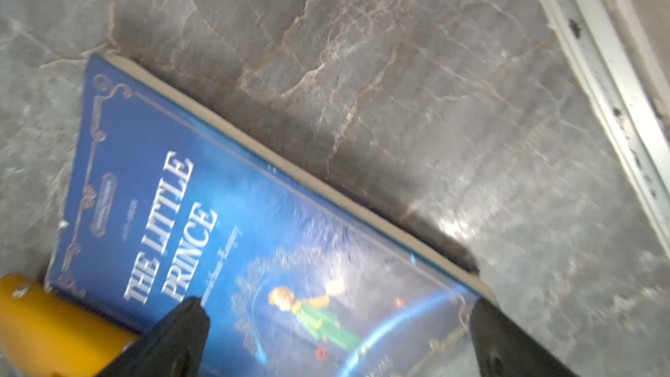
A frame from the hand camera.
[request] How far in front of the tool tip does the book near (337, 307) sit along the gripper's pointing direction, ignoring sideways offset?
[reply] 31 mm
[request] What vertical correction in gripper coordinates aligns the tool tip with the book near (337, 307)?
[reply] down: 42 mm
